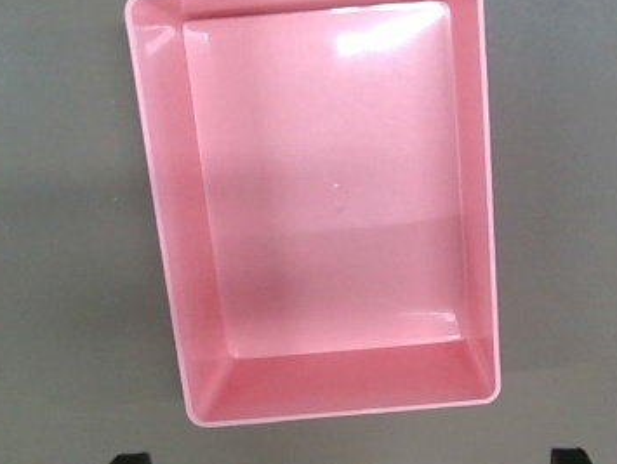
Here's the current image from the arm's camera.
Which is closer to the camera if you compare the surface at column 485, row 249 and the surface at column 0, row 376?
Should be the surface at column 485, row 249.
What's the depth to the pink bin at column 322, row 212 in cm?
58.4 cm or so.
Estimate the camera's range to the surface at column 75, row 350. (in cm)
It's about 63.9 cm away.
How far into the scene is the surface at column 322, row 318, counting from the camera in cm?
I'd say 60.8 cm.
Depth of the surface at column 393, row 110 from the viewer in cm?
55.6 cm.
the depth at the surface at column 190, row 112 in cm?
About 56.8 cm.
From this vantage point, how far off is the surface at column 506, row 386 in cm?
Its depth is about 60.5 cm.
